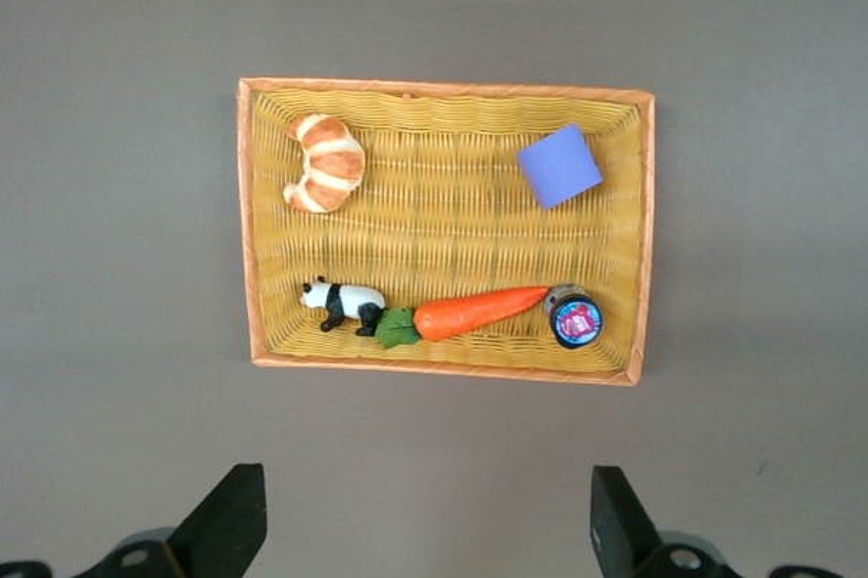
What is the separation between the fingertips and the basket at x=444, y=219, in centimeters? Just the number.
44.9

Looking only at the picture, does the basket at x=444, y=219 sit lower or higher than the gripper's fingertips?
higher

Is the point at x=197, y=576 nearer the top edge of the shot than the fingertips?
no

